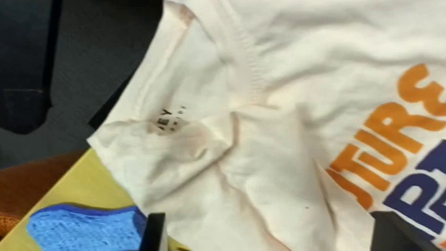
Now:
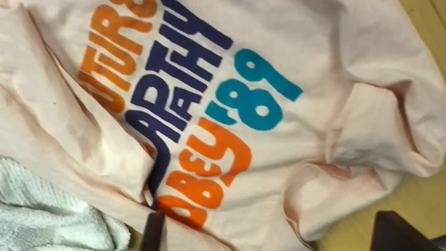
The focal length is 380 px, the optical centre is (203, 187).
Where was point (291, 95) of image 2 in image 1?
out of view
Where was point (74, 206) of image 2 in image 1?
out of view
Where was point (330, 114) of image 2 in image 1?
out of view
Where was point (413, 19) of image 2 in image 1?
out of view
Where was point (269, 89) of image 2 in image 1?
out of view
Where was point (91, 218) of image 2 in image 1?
out of view
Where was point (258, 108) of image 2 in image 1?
out of view
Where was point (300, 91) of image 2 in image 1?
out of view
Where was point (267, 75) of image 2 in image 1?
out of view
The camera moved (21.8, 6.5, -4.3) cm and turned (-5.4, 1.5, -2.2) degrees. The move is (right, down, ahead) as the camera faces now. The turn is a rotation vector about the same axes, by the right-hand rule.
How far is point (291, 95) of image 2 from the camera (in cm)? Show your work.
In image 1: out of view, so can't triangulate
Depth ≈ 28.1 cm
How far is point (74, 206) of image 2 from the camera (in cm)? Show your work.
In image 1: out of view, so can't triangulate
Depth ≈ 37.0 cm
